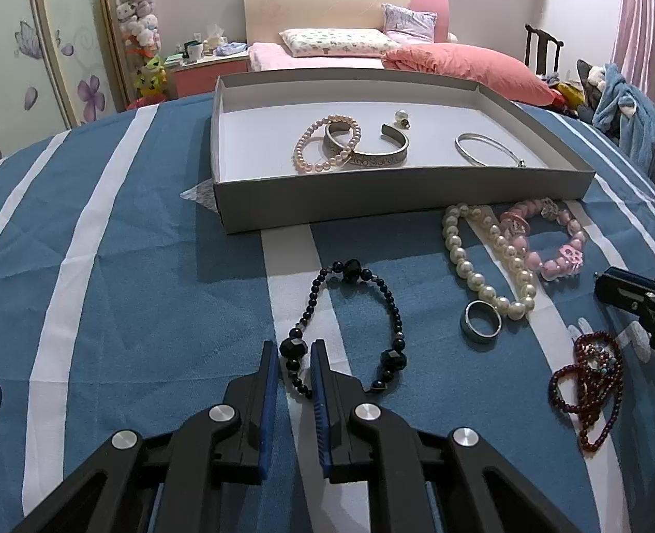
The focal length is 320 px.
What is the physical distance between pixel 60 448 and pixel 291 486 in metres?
0.103

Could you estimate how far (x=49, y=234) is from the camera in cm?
16.5

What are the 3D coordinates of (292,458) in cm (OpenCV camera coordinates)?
(-1.1, 7.0, 10.2)

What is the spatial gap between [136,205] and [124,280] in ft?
0.221

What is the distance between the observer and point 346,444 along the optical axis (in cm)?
6.6

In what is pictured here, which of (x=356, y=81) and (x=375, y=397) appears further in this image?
(x=356, y=81)

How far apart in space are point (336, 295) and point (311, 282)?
0.54 inches

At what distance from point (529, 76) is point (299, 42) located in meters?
1.209

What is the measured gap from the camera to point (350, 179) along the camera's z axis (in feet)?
0.530

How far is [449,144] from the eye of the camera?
0.265m

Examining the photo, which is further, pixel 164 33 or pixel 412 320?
pixel 164 33

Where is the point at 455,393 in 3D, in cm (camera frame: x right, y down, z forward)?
(5.6, 5.3, 12.2)

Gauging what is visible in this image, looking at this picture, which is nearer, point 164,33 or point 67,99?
point 67,99

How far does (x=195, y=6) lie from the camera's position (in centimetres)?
139.4

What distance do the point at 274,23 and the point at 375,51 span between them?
2.278 feet

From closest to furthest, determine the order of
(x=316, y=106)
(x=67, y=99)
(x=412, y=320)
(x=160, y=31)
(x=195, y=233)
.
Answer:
(x=412, y=320)
(x=195, y=233)
(x=316, y=106)
(x=67, y=99)
(x=160, y=31)

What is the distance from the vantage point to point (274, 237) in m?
0.173

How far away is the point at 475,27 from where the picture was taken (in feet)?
6.269

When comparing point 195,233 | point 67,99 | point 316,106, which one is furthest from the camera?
point 67,99

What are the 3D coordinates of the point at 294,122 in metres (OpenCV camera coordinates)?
(-0.028, -0.130, 0.267)

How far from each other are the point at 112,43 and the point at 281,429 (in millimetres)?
2300

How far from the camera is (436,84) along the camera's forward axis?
331mm

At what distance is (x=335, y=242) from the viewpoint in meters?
0.173
